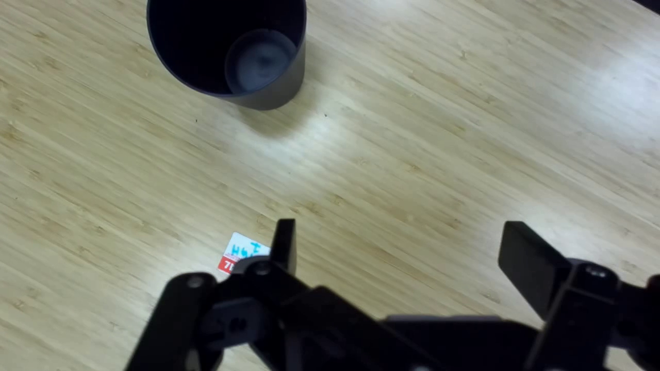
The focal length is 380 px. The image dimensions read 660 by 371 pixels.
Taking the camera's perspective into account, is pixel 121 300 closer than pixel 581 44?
No

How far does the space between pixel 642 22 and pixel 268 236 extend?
36.1 centimetres

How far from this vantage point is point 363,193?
0.328m

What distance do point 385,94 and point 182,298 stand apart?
10.33 inches

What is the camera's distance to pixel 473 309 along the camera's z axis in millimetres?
329

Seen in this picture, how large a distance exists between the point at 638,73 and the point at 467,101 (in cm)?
14.1

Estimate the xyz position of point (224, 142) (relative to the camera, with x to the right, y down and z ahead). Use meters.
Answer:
(-0.092, -0.039, 0.330)

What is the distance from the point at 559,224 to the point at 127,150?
14.96 inches

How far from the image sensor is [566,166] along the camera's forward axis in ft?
1.052

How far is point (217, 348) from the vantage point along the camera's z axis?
11.3 cm

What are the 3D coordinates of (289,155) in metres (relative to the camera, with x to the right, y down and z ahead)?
(-0.035, -0.027, 0.329)

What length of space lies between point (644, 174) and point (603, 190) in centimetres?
3.6

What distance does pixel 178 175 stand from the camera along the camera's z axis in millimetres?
334

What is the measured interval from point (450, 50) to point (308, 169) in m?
0.157

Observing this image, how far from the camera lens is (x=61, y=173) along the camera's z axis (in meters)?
0.337

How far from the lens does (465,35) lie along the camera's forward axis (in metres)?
0.317

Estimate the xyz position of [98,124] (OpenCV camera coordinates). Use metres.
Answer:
(-0.203, -0.055, 0.333)

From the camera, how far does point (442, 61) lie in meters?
0.319

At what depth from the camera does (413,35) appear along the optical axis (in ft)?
1.044

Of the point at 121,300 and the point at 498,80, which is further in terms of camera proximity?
the point at 121,300
